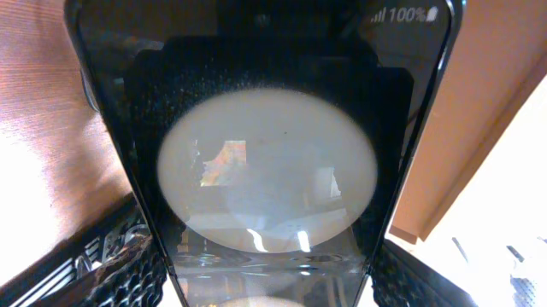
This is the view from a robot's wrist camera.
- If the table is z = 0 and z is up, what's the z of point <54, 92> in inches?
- 0.0 in
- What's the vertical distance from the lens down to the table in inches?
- 9.2 in
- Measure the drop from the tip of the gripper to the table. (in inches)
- 9.5 in
